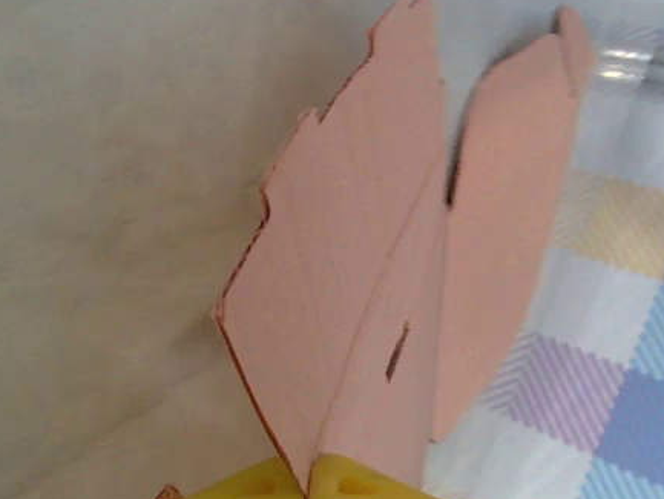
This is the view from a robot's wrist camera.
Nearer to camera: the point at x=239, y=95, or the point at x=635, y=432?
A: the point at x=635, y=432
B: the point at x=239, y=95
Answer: B
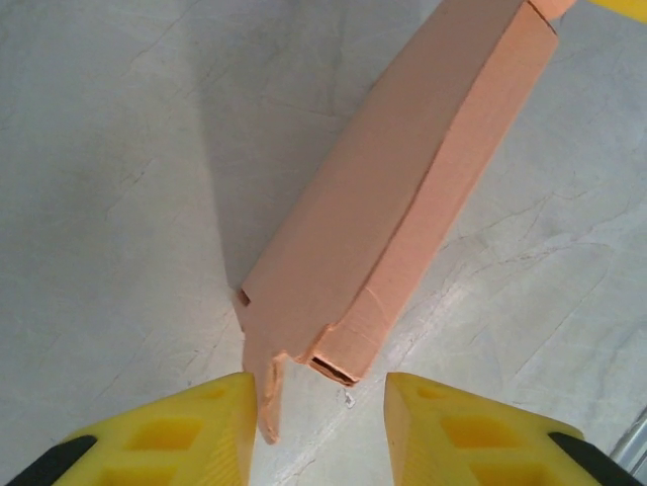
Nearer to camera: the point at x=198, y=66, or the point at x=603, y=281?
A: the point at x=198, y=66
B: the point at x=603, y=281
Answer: A
